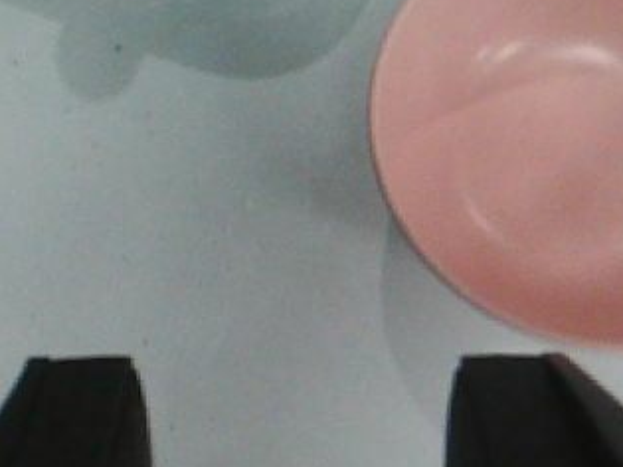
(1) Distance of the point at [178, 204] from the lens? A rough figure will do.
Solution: About 13in.
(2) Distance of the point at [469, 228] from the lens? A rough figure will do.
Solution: About 12in.
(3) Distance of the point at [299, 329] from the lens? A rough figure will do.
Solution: About 13in.
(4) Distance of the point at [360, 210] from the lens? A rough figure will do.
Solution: About 13in.
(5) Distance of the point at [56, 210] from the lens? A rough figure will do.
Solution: About 13in.
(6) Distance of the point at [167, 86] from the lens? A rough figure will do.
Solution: About 13in.
